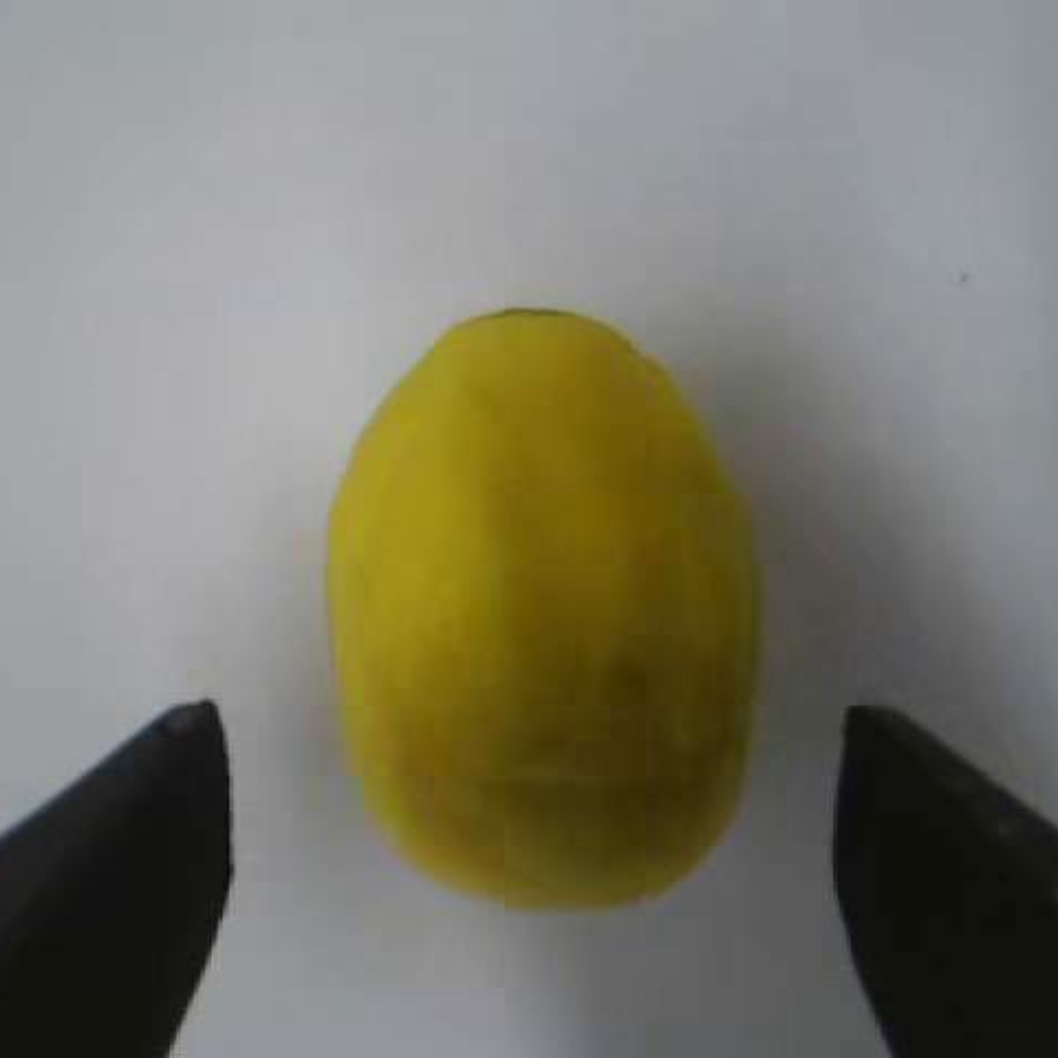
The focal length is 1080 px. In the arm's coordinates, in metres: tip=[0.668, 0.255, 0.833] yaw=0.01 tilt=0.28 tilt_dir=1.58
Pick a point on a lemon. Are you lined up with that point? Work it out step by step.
Lemon: pixel (545, 607)
Going straight down, the gripper lands at: (527, 725)
Error right in the image ~ 0.000 m
Error up in the image ~ 0.024 m
Image right, in the arm's axes = (cos(yaw), sin(yaw)) = (cos(0.01), sin(0.01)) = (1.000, 0.010)
Image up, in the arm's axes = (-sin(yaw), cos(yaw)) = (-0.010, 1.000)
Move = error right * image right + error up * image up = 0.000 * (1.000, 0.010) + 0.024 * (-0.010, 1.000) = (0.000, 0.024) m
Target = tip + move = (0.668, 0.255) + (0.000, 0.024) = (0.668, 0.279) m
Length of the move = sqrt(0.000**2 + 0.024**2) = 0.024 m
Lined up (within 0.02 m)? 0.024 >= 0.02, so no
